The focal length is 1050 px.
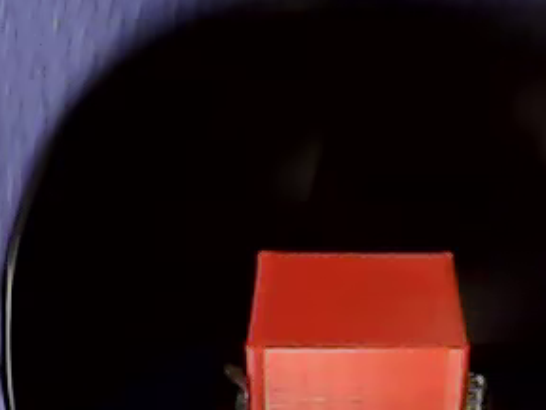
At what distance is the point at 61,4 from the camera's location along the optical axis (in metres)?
0.24

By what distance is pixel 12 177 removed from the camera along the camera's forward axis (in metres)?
0.26

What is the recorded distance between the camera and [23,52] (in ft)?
0.82

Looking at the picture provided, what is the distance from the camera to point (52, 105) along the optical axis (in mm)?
252

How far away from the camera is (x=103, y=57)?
24.4 centimetres
